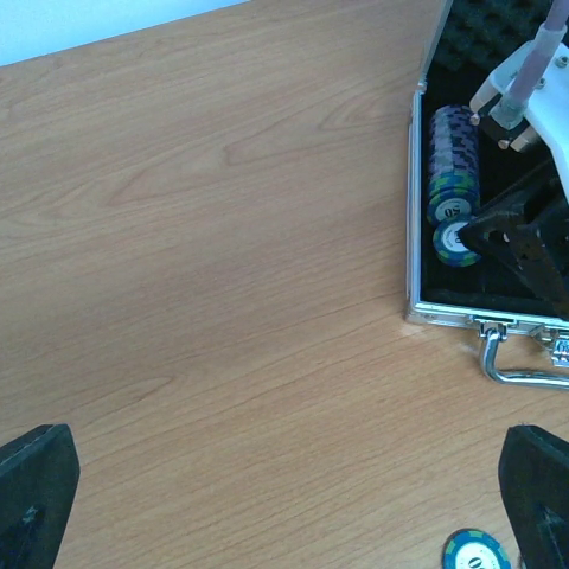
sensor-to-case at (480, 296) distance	32.3 cm
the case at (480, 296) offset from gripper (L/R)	Right: 13.5 cm
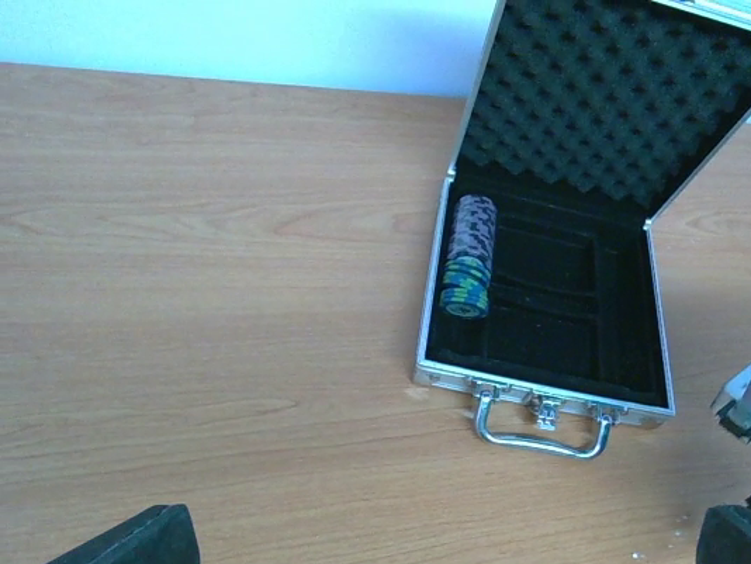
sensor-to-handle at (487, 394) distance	40.4 cm
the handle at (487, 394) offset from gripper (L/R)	Right: 3.0 cm
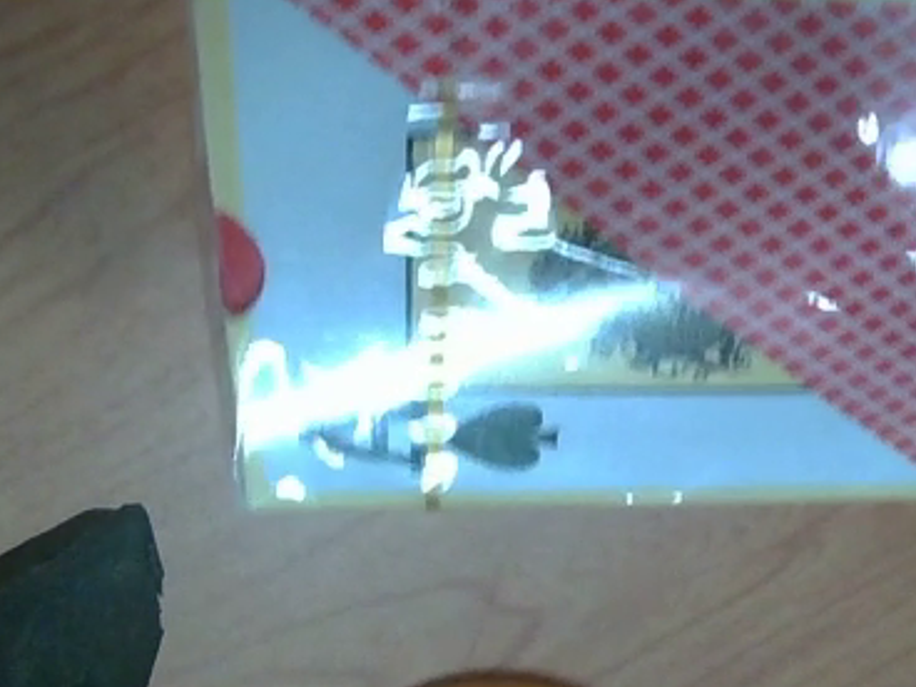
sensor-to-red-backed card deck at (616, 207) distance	9.6 cm
